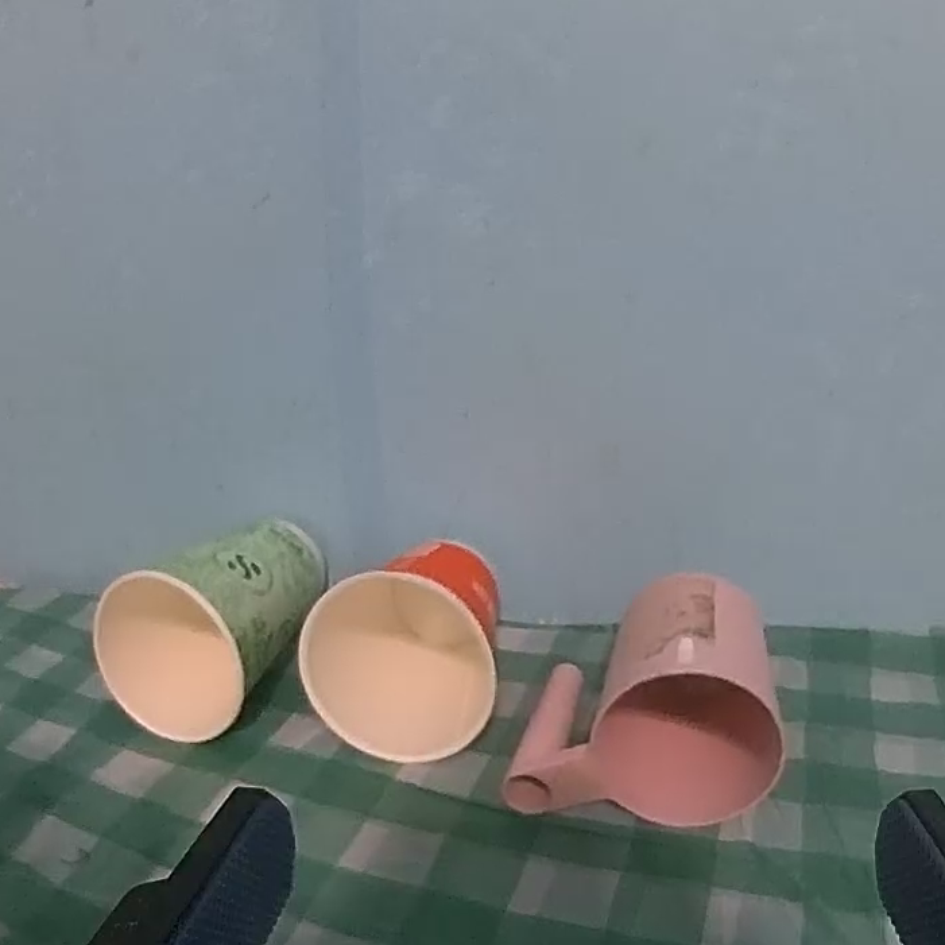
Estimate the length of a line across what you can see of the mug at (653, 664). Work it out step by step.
Physical size: about 10.4 cm
Edges: (639, 815), (662, 578)
Size in the image = sqrt((662 - 639)^2 + (815 - 578)^2) = 238 px
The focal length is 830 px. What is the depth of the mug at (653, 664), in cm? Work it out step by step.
Distance from the camera = focal length * physical size / size in the image = 830 * 10.4 / 238 = 36.3 cm
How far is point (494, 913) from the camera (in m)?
0.285
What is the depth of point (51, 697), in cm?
39.7
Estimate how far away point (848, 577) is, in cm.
45.0
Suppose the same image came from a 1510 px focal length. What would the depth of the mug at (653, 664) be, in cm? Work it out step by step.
Distance from the camera = focal length * physical size / size in the image = 1510 * 10.4 / 238 = 66.0 cm
